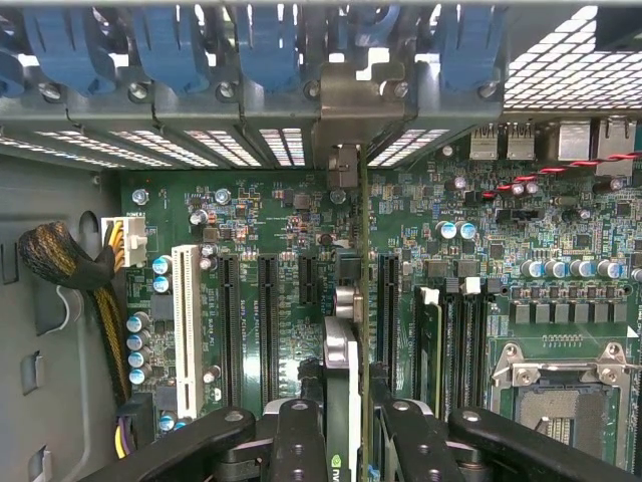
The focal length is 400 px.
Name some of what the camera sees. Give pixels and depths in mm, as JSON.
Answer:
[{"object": "gpu", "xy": [340, 402], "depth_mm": 130}, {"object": "green board", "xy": [270, 250], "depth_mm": 202}]

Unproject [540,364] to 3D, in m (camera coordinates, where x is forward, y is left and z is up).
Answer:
(0.206, -0.116, -0.062)

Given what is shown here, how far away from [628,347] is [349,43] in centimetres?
22.4

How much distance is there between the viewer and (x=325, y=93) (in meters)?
0.090

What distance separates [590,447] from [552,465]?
0.585 feet

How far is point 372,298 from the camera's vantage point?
0.667ft

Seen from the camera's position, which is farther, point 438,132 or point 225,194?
point 225,194

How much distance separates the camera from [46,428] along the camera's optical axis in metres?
0.153

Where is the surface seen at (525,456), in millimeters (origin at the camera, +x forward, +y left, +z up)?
(84, -44, -45)

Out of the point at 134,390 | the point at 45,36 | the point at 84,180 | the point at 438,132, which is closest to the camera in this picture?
the point at 45,36

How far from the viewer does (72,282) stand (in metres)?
0.139

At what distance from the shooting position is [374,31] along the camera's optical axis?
0.082m

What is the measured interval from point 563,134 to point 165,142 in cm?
16.5

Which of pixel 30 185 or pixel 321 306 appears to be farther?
pixel 321 306

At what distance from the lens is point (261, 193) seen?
0.656 ft

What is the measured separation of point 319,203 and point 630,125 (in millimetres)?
143

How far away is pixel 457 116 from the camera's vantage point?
3.69 inches

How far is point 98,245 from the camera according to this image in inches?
7.48
